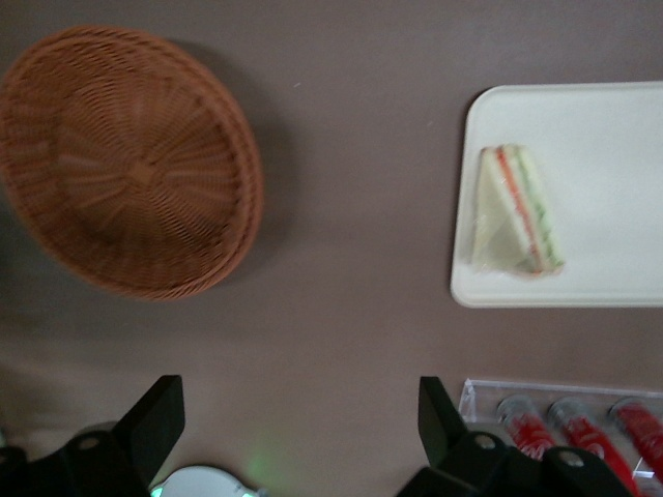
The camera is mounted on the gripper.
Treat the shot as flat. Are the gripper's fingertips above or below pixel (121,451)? above
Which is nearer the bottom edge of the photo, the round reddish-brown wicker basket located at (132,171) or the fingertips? the fingertips
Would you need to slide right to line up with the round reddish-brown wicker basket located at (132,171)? no
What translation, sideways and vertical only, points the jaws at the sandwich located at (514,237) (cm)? 19.8 cm to the right, 2.7 cm up
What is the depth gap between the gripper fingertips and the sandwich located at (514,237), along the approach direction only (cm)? approx. 25.3 cm
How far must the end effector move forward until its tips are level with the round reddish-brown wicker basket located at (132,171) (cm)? approx. 32.4 cm
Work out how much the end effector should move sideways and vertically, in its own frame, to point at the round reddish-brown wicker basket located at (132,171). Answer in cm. 22.1 cm to the left, 9.7 cm up
